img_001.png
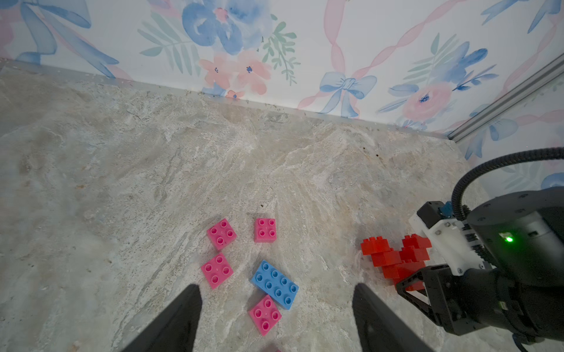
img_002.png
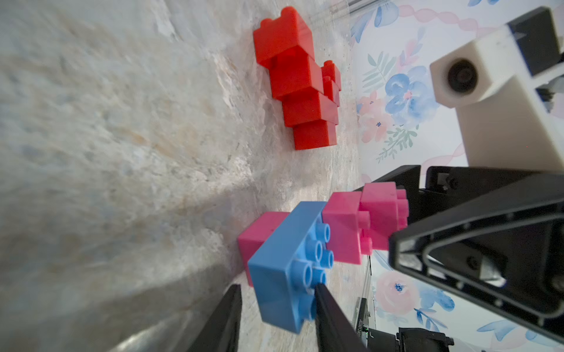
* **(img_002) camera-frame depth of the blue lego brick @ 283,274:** 7.5cm
